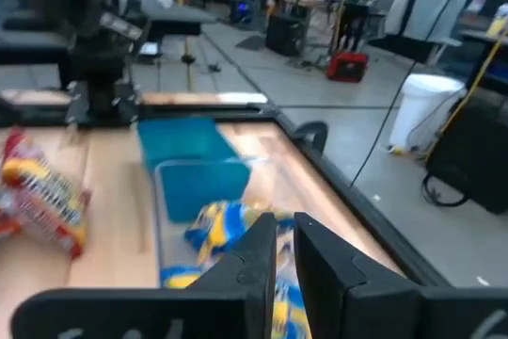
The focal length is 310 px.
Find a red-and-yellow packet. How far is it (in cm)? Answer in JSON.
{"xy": [50, 197], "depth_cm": 31.3}
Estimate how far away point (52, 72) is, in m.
0.789
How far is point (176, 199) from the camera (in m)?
0.380
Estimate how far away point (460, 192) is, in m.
2.020
